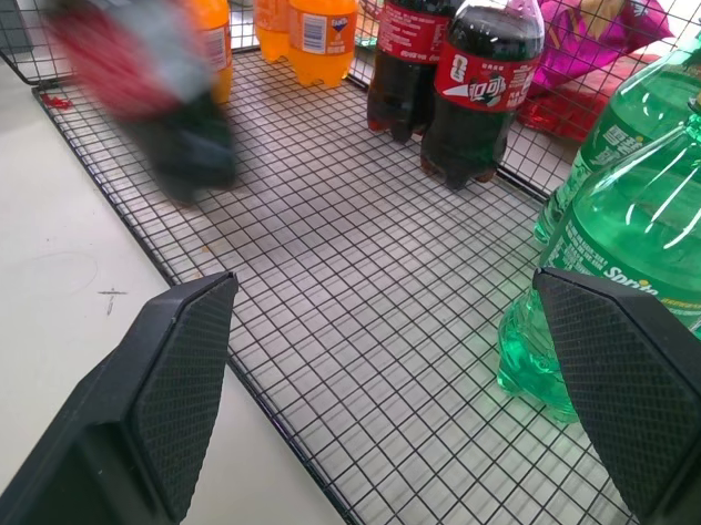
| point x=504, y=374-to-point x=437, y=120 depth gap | 87 millimetres. |
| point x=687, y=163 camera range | 136 millimetres. |
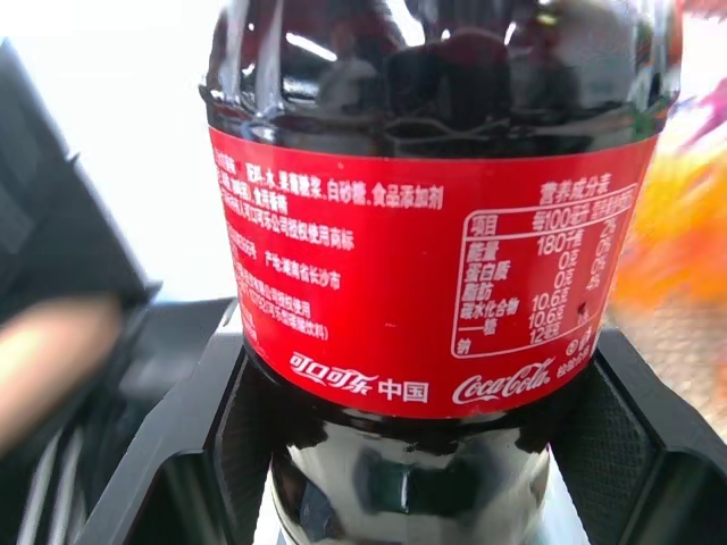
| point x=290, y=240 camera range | 54 millimetres. |
